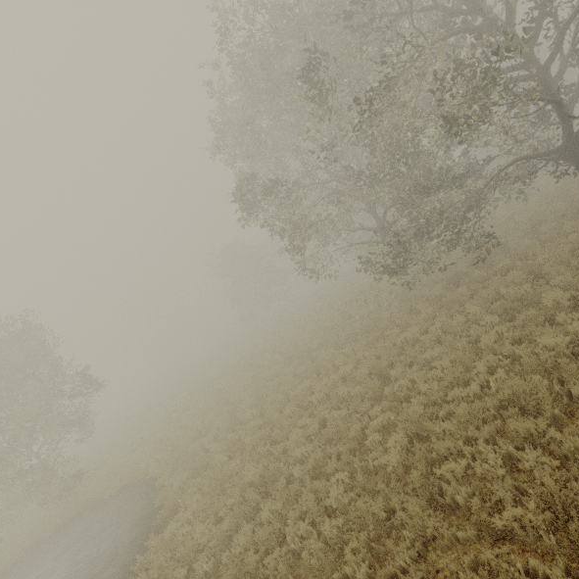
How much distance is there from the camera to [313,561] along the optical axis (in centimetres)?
573

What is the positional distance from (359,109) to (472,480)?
37.3 ft

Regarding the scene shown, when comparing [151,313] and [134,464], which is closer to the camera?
[134,464]

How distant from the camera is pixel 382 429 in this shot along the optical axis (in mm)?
8130

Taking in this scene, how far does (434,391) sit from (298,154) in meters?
13.8

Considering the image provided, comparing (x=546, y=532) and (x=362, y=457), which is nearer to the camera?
(x=546, y=532)

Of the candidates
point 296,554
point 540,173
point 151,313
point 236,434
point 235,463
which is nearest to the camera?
point 296,554

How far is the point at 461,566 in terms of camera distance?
4533 millimetres

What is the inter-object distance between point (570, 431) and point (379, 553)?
12.9 feet

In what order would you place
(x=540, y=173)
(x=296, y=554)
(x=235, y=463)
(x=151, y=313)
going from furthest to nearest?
1. (x=151, y=313)
2. (x=540, y=173)
3. (x=235, y=463)
4. (x=296, y=554)

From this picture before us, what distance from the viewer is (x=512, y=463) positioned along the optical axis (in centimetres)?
553

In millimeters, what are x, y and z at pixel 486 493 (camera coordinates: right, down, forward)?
(3293, 3419, 5126)

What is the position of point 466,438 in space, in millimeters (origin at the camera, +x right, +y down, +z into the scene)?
(3652, 3080, 6348)

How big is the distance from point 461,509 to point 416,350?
5.80 m

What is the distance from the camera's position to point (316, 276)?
18.5 meters

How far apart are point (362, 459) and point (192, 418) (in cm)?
1372

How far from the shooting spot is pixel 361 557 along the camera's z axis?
5.20 metres

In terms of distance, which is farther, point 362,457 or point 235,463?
point 235,463

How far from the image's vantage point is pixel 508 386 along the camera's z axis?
632 cm

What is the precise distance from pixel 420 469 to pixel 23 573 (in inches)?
723

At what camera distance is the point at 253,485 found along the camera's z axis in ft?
29.6

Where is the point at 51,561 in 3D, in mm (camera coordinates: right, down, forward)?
(-10001, 11459, 12918)
